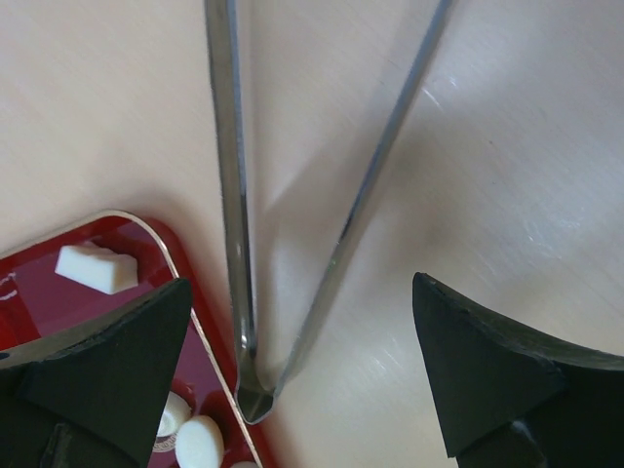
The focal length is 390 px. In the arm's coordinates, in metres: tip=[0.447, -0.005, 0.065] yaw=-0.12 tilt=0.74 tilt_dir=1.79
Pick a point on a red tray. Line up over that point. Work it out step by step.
Red tray: at (42, 302)
Spot straight below the gripper: (323, 265)
Offset right in the picture ≈ -0.179 m
Offset up in the picture ≈ -0.035 m
Picture right, in the arm's axes = (cos(yaw), sin(yaw)) = (cos(-0.12), sin(-0.12)) = (0.993, -0.120)
Picture up, in the arm's axes = (-sin(yaw), cos(yaw)) = (0.120, 0.993)
Move = offset right × picture right + offset up × picture up = -0.179 × (0.993, -0.120) + (-0.035) × (0.120, 0.993) = (-0.182, -0.013) m
Target = tip + move = (0.447, -0.005) + (-0.182, -0.013) = (0.265, -0.018) m
Distance to move = √((-0.182)² + (-0.013)²) = 0.182 m
Lined up before moving (within 0.02 m)? 0.182 ≥ 0.02, so no
